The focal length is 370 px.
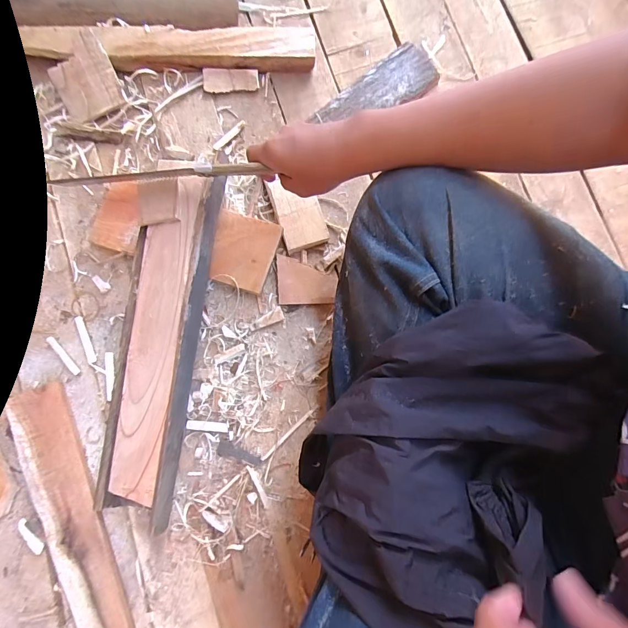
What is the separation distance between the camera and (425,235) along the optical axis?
31.6 cm

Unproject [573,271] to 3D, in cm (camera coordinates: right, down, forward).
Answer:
(22.3, -3.7, 31.6)

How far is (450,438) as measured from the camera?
0.293 meters

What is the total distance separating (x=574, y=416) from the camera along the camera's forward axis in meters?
0.286

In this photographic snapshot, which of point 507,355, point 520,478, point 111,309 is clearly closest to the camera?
point 507,355

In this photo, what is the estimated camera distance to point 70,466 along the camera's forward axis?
1.398 ft

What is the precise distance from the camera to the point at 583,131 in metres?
0.251

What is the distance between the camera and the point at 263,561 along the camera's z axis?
0.437m

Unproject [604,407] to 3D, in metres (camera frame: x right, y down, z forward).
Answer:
(0.228, 0.074, 0.288)

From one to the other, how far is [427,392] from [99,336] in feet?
1.355

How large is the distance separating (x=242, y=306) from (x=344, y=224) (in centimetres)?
18.0

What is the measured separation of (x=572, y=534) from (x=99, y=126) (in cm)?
72.4

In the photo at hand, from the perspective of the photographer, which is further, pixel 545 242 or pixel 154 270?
pixel 154 270

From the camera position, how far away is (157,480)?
38.5cm

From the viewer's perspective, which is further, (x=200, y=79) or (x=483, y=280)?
(x=200, y=79)

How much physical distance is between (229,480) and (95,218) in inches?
15.15

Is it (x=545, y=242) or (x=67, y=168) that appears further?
(x=67, y=168)

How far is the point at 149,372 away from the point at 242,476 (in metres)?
0.170

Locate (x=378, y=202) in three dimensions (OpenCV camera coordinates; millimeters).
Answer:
(58, -100, 332)

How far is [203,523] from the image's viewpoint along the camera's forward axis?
0.435 m

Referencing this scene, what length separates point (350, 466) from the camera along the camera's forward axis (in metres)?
0.306

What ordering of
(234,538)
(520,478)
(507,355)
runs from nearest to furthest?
(507,355) < (520,478) < (234,538)

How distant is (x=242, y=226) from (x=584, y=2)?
0.650m
